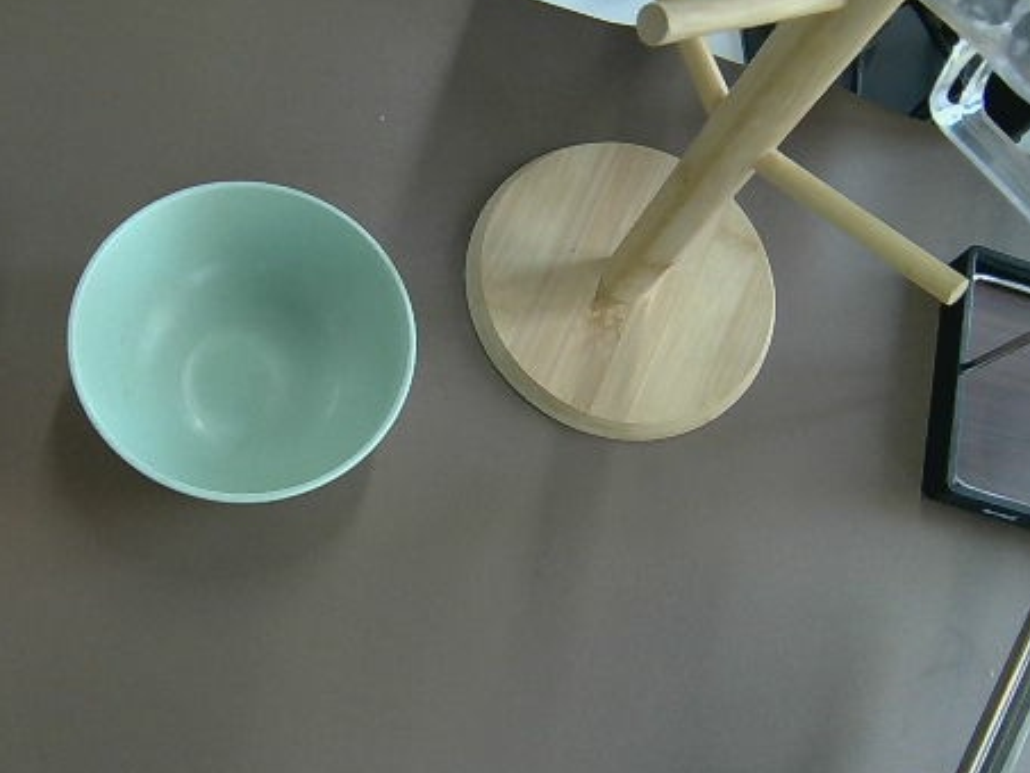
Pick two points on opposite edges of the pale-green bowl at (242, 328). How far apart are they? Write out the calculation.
Physical size ≈ 13.3 cm
Opposite edges: (69, 342), (414, 342)
Size in pixels = 414 − 69 = 345 px
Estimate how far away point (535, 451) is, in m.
0.47
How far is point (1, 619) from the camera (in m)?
0.42
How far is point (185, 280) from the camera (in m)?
0.45
